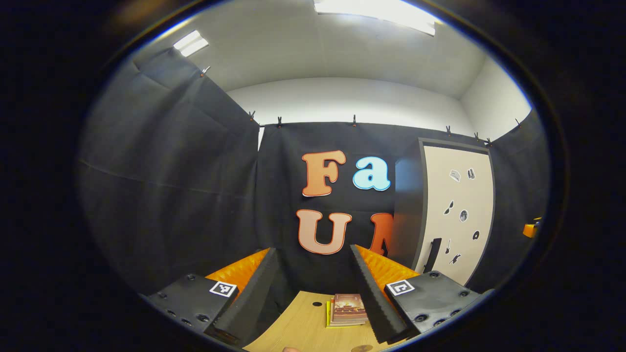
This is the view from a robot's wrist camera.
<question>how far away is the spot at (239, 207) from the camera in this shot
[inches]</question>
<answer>30.9 inches.</answer>
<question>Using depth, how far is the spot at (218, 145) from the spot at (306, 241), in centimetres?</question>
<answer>78.0 centimetres.</answer>
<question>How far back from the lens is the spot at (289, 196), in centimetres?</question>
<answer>94.8 centimetres.</answer>
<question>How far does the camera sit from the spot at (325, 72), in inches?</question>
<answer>65.5 inches.</answer>
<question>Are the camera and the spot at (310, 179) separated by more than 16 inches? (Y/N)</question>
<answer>Y.</answer>
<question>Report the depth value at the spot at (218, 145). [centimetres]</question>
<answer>66.9 centimetres.</answer>
